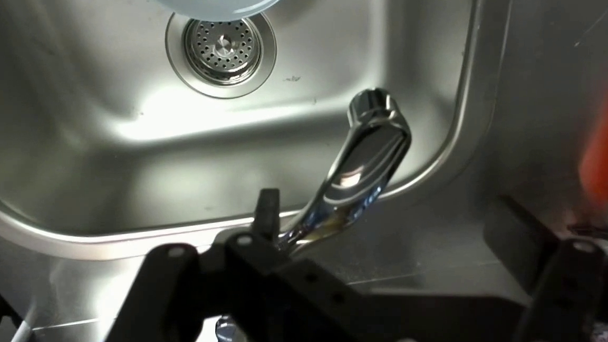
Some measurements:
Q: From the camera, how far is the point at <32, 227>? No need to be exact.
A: approximately 34 centimeters
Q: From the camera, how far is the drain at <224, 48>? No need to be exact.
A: approximately 44 centimeters
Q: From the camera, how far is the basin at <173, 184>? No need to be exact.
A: approximately 44 centimeters
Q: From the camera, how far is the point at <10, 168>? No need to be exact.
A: approximately 35 centimeters
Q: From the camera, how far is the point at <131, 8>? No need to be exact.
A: approximately 41 centimeters
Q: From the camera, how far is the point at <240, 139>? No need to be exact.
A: approximately 50 centimeters
